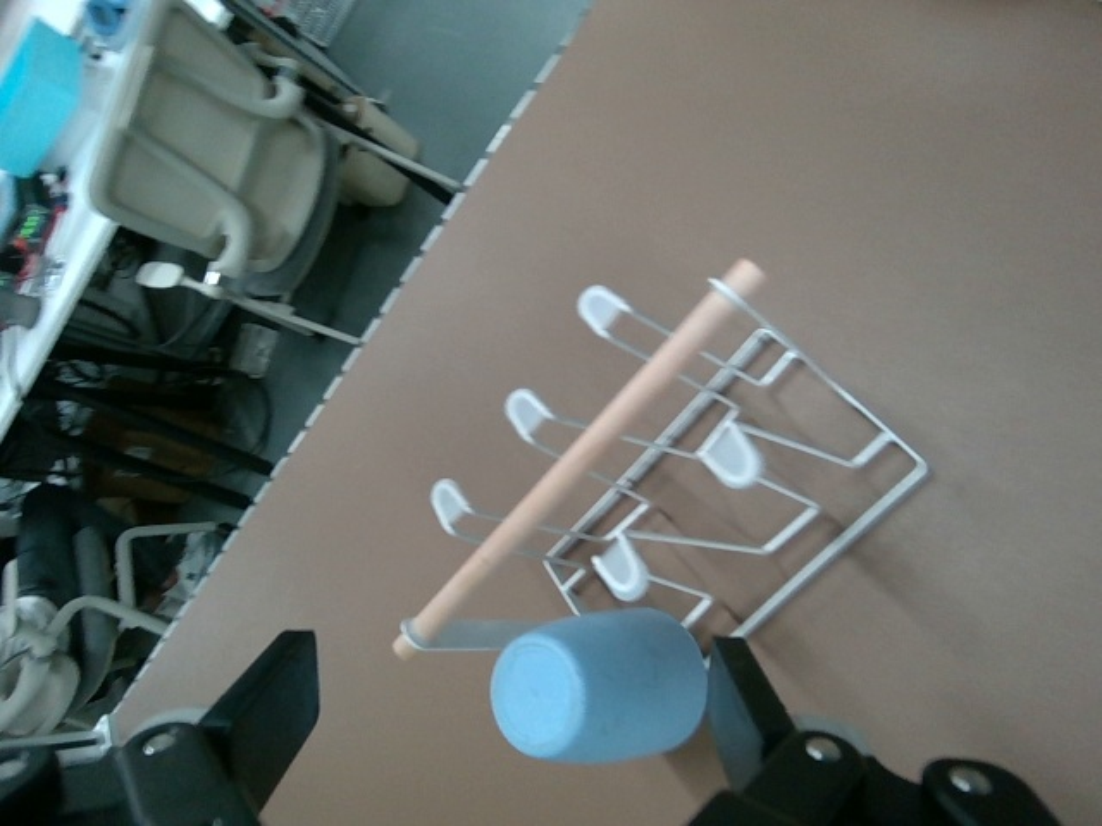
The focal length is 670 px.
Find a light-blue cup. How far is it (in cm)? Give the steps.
Location: (606, 687)
Endpoints: (589, 615), (608, 760)
Size in pixels = sqrt((608 - 589)**2 + (760 - 615)**2) = 146 px
True size ~ 6.4 cm
Depth = focal length * true size / size in pixels = 670 * 6.4 / 146 = 29.4 cm
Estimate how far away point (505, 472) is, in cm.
54.9
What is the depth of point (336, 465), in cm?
68.7
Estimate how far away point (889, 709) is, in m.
0.347
